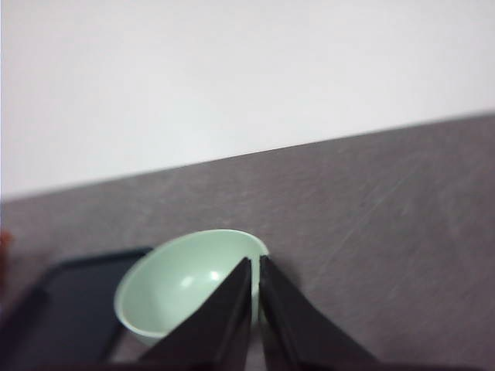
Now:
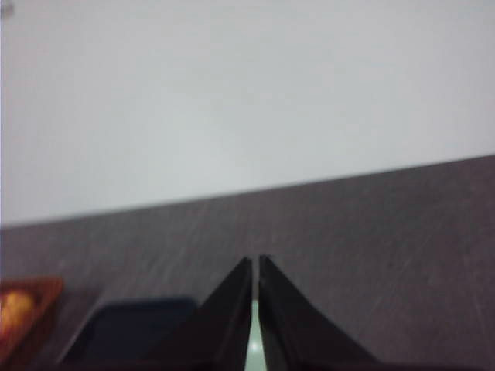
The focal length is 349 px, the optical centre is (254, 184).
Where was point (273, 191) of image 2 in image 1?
[246, 158]
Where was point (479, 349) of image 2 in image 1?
[457, 264]
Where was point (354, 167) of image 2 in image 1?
[328, 131]
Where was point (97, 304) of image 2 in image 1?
[51, 261]
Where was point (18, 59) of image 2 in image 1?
out of view
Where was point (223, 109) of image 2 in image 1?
[192, 70]
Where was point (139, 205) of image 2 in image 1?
[106, 179]
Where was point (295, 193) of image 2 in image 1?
[268, 158]
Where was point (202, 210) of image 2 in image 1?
[171, 178]
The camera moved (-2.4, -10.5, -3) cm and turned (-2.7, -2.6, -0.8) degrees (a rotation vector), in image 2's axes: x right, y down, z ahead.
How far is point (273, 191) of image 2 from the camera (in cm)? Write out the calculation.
Match in image 1: (246, 158)
Lens distortion: small
Corrected for the turn = (246, 158) rotated by (2.7, 2.6, 0.8) degrees = (262, 141)
Shift in y = 141 − 191 = -50 px
Pixels from centre = 141 − 184 = -43 px
Depth = (focal length × move down − pixels from centre × move ahead) / shift = (349 × (-10.5) − (-43) × (-3)) / (-50) = (-3664.5 − 129) / (-50) = -3793.5 / (-50) = 75.9 cm
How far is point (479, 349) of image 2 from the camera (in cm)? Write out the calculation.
Match in image 1: (457, 264)
Lens distortion: small
Corrected for the turn = (457, 264) rotated by (2.7, 2.6, 0.8) degrees = (476, 252)
Shift in y = 252 − 349 = -97 px
Pixels from centre = 252 − 184 = 68 px
Depth = (focal length × move down − pixels from centre × move ahead) / shift = (349 × (-10.5) − 68 × (-3)) / (-97) = (-3664.5 − (-204)) / (-97) = -3460.5 / (-97) = 35.7 cm
